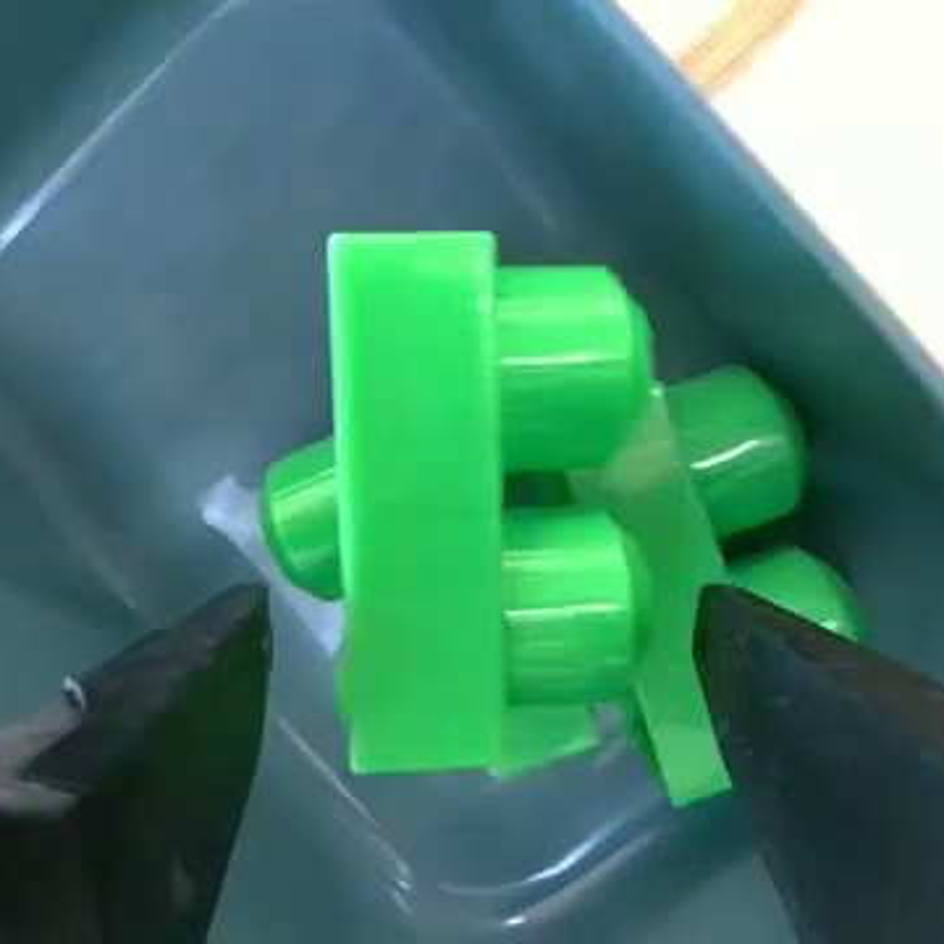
the green block located at <418, 499> from gripper fingertips: 0.02 meters
